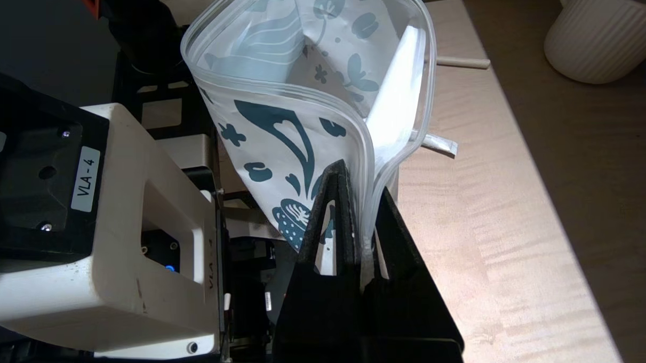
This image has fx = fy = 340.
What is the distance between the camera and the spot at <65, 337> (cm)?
24.5cm.
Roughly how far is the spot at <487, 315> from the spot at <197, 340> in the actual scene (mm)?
301mm or so.
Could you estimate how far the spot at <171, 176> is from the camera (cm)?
It's about 32.9cm away.
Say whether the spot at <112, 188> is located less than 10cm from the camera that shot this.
Nope.
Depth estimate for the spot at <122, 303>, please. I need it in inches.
The spot at <122, 303> sits about 8.4in away.
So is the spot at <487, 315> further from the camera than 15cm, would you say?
Yep.
